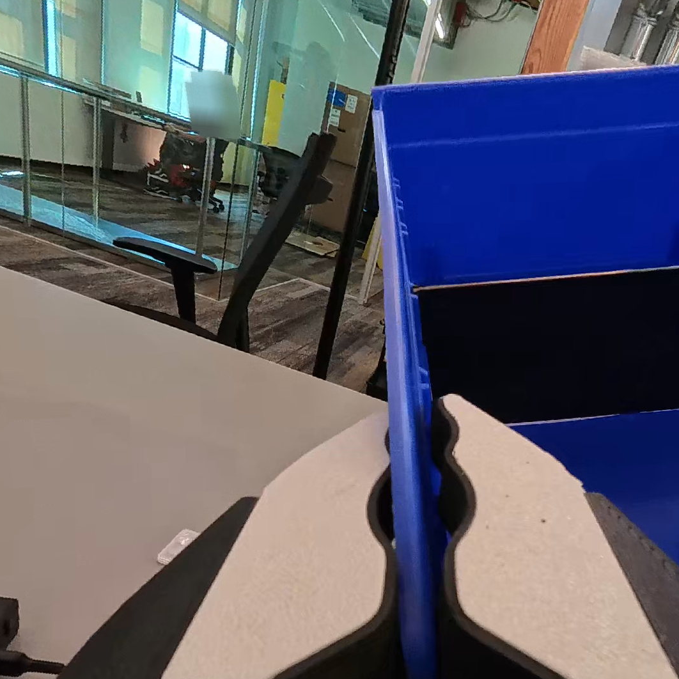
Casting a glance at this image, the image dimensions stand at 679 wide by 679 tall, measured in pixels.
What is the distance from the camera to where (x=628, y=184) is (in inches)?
11.49

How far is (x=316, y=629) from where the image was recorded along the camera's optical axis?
6.4 cm

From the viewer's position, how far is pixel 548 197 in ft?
0.986

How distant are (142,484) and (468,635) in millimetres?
433

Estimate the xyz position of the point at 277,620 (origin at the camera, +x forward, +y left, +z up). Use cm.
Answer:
(6.6, 0.8, -3.9)

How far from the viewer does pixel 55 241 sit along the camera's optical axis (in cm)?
372.0

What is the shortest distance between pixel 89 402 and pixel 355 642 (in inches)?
21.82

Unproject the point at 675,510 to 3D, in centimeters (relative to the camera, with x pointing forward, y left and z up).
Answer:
(17.4, -13.2, -6.6)

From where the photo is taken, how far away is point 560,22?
2.459m

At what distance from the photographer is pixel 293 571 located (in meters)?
0.075

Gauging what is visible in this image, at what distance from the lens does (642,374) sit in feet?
0.656

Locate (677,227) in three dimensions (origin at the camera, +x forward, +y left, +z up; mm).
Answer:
(298, -202, 64)

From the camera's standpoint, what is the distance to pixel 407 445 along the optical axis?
10.1 centimetres

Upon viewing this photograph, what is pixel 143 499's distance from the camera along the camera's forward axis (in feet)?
1.398
